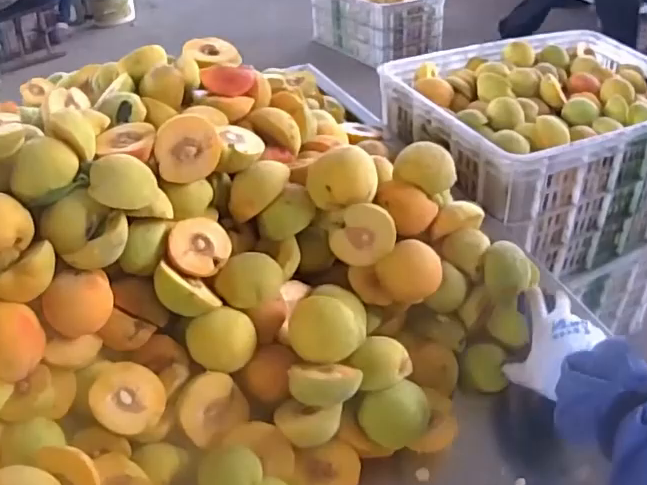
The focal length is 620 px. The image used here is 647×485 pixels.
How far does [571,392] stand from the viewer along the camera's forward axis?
46.3 centimetres

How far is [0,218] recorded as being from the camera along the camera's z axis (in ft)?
1.453

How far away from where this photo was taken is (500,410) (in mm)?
630

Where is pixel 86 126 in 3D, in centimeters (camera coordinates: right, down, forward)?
(-20.4, -10.2, 50.1)

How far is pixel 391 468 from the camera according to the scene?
22.70 inches

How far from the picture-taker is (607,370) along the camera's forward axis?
17.62 inches

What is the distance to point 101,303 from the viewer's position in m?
0.479

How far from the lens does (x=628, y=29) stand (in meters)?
1.730

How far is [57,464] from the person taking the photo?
16.16 inches

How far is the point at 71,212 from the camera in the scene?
472 mm
